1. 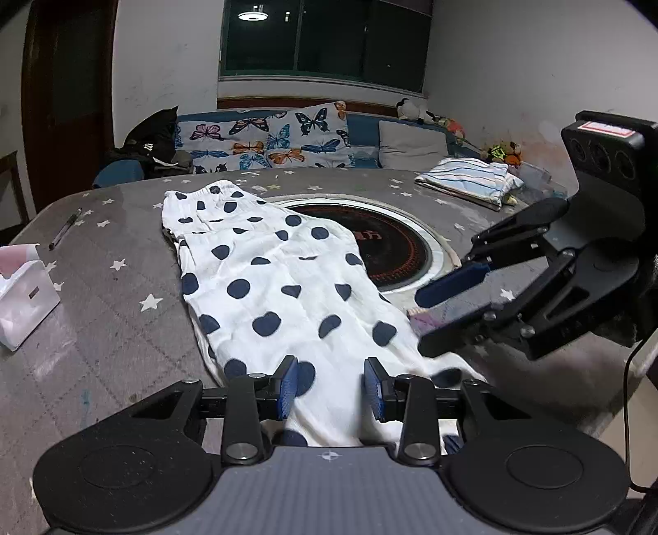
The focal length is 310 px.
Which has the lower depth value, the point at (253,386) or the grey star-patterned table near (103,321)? The point at (253,386)
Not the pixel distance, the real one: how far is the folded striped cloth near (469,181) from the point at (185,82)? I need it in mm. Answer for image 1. 1992 millimeters
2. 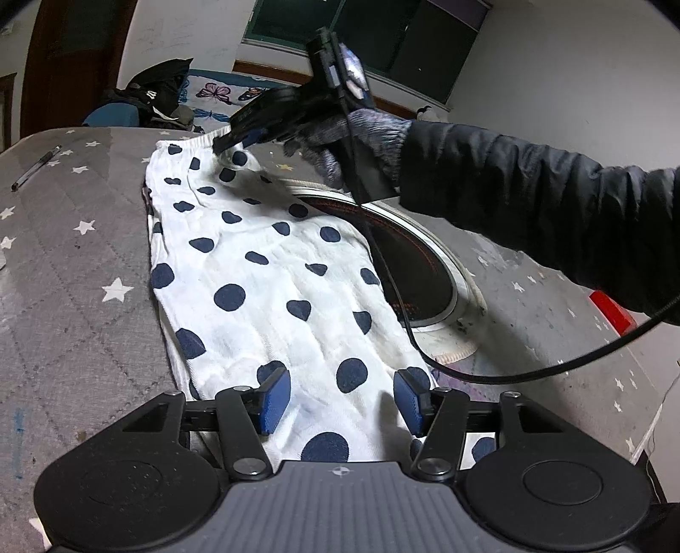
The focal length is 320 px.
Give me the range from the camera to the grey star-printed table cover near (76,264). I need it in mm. 176 millimeters
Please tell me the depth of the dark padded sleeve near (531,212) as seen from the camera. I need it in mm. 213 millimeters
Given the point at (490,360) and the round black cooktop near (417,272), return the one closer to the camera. The point at (490,360)
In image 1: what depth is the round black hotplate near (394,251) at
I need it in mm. 377 millimeters
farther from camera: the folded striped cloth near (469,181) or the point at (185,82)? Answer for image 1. The point at (185,82)
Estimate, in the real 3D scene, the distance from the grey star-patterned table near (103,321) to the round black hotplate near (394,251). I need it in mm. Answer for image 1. 338 millimeters
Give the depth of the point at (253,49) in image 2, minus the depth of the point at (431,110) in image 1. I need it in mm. -869 millimeters
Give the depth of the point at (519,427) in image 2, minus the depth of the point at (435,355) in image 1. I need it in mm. -108 millimeters
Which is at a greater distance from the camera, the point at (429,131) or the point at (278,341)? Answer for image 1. The point at (429,131)
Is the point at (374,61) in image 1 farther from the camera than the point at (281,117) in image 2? Yes
